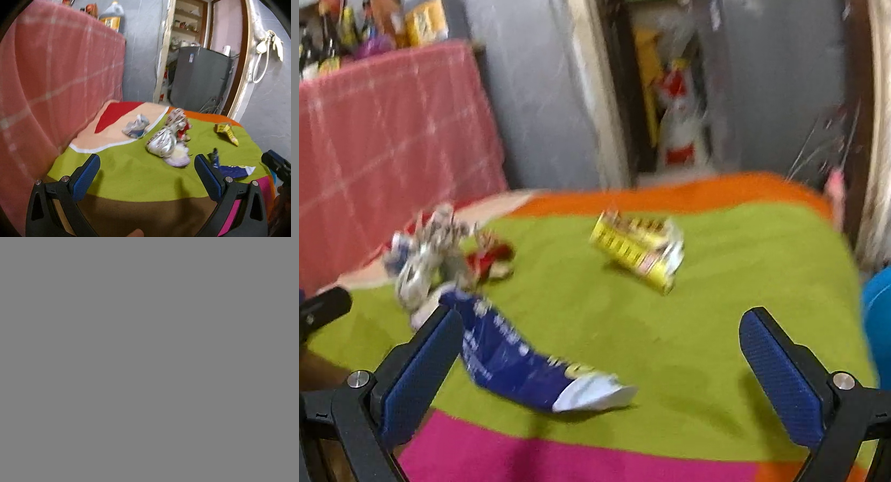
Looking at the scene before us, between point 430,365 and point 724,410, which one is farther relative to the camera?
point 724,410

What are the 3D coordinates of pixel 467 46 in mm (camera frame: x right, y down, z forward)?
(-264, -391, 557)

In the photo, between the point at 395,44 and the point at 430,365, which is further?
the point at 395,44

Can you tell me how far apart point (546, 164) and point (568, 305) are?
595 mm

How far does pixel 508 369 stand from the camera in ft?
0.580

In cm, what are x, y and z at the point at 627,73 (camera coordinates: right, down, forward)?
(14.5, -74.2, 134.0)

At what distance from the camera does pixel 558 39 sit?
1.958 ft

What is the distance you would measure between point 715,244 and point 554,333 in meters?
0.130

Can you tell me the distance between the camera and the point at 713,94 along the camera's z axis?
121.3 cm

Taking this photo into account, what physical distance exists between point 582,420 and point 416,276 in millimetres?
184

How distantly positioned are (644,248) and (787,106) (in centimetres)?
98.3

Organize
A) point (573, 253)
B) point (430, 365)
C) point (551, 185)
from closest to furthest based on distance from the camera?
point (430, 365), point (573, 253), point (551, 185)

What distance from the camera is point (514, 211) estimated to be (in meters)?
0.360

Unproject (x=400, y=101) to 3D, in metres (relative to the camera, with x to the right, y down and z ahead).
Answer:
(-0.298, -0.205, 0.408)

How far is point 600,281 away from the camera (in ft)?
0.779

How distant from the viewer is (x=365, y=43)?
1.420ft

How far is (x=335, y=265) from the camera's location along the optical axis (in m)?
0.318

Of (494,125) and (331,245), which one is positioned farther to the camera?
(494,125)

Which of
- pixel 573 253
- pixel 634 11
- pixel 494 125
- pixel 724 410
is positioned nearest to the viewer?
pixel 724 410

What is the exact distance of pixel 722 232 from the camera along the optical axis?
9.47 inches

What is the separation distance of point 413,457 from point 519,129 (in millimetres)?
709

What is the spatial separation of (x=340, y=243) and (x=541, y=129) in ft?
1.686

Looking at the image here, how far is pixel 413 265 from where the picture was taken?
24.9 centimetres
